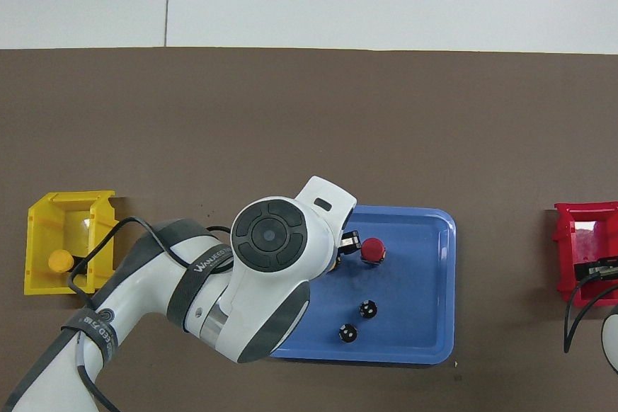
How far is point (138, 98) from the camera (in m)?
0.89
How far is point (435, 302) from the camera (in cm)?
84.5
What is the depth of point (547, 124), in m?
0.89
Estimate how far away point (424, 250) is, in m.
0.86
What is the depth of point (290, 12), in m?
0.91
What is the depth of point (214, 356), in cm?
84.2
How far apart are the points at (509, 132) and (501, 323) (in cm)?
34.6
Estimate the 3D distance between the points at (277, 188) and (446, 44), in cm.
41.6
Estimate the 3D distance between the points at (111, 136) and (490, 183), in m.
0.69
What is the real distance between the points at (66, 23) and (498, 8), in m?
0.82
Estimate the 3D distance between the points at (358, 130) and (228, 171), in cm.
24.8
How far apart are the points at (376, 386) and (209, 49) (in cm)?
68.4
